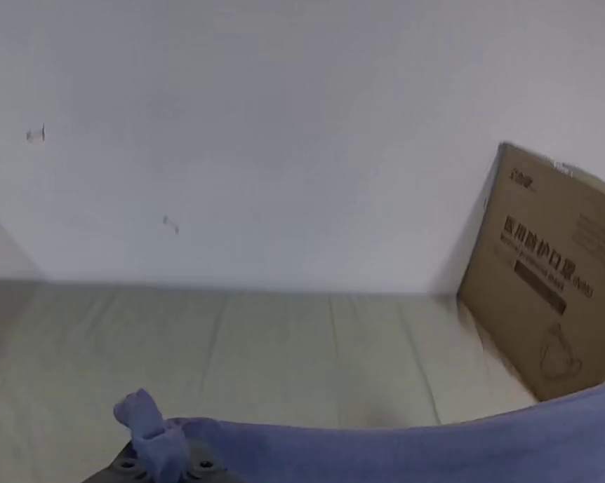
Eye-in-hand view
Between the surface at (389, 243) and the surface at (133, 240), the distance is 698 mm.
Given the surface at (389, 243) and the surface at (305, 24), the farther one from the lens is the surface at (389, 243).
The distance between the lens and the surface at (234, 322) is 906 mm.
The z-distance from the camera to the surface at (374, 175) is 1036 mm.
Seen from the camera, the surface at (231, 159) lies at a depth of 917 mm.
